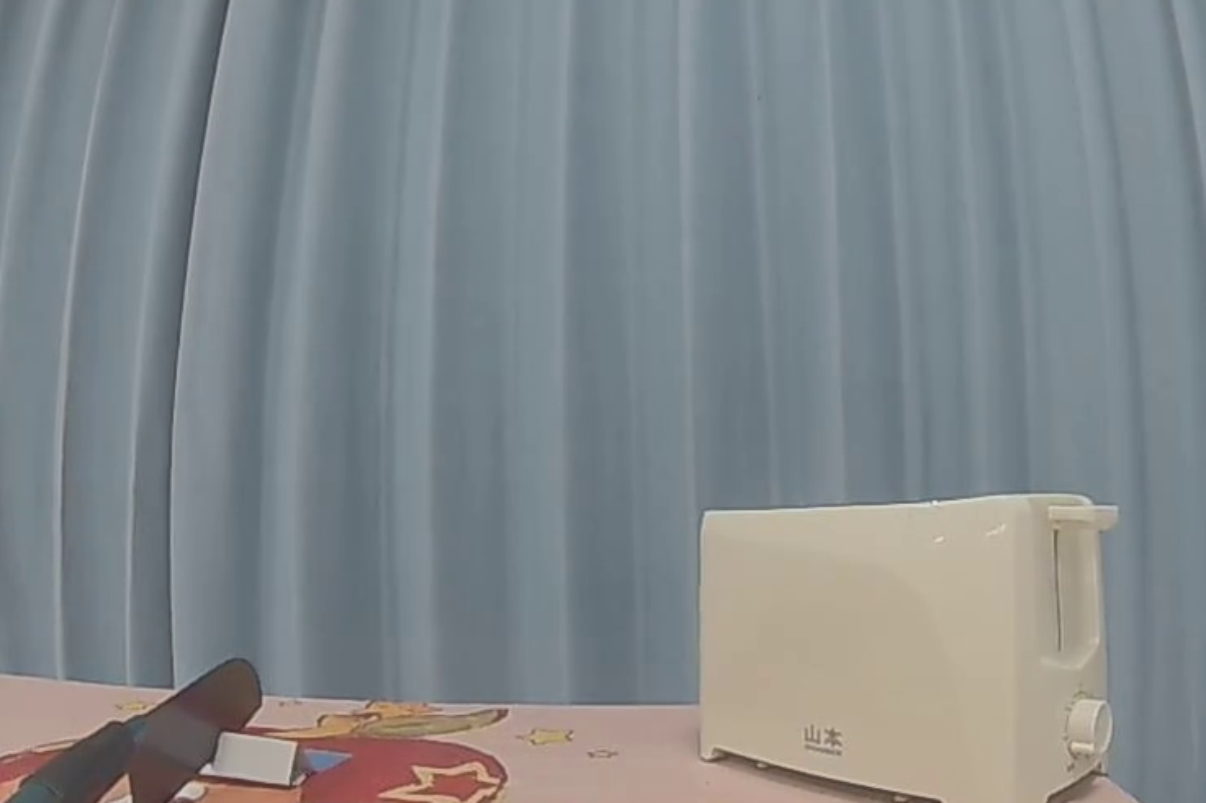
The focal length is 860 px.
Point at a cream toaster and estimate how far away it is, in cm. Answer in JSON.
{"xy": [900, 651], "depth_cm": 42.2}
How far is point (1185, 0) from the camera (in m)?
1.189
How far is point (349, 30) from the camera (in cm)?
125.1
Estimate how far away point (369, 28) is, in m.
1.267
